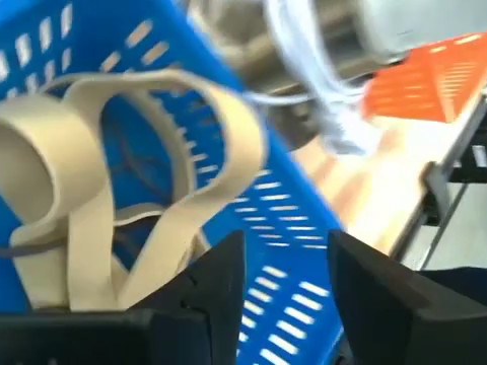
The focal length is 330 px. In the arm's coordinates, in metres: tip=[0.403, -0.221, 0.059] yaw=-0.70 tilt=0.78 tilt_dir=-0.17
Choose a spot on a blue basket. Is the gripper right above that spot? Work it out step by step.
Blue basket: pixel (25, 41)
Going straight down, the gripper lands at: (198, 227)
Offset right in the picture ≈ -0.070 m
Offset up in the picture ≈ 0.056 m
Picture right, in the arm's axes = (cos(yaw), sin(yaw)) = (cos(-0.70), sin(-0.70)) = (0.765, -0.644)
Picture up, in the arm's axes = (-sin(yaw), cos(yaw)) = (0.644, 0.765)
Move = offset right * picture right + offset up * picture up = -0.070 * (0.765, -0.644) + 0.056 * (0.644, 0.765) = (-0.017, 0.088) m
Goal = tip + move = (0.403, -0.221) + (-0.017, 0.088) = (0.386, -0.133) m
Distance to move = sqrt((-0.017)^2 + 0.088^2) = 0.090 m
Lined up (within 0.02 m)? 0.090 >= 0.02, so no
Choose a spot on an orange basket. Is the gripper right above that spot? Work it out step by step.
Orange basket: pixel (424, 89)
Going straight down, the gripper lands at: (198, 227)
Offset right in the picture ≈ 0.131 m
Offset up in the picture ≈ 0.079 m
Picture right, in the arm's axes = (cos(yaw), sin(yaw)) = (cos(-0.70), sin(-0.70)) = (0.765, -0.644)
Picture up, in the arm's axes = (-sin(yaw), cos(yaw)) = (0.644, 0.765)
Move = offset right * picture right + offset up * picture up = 0.131 * (0.765, -0.644) + 0.079 * (0.644, 0.765) = (0.151, -0.024) m
Goal = tip + move = (0.403, -0.221) + (0.151, -0.024) = (0.554, -0.245) m
Distance to move = sqrt(0.151^2 + (-0.024)^2) = 0.153 m
Lined up (within 0.02 m)? 0.153 >= 0.02, so no
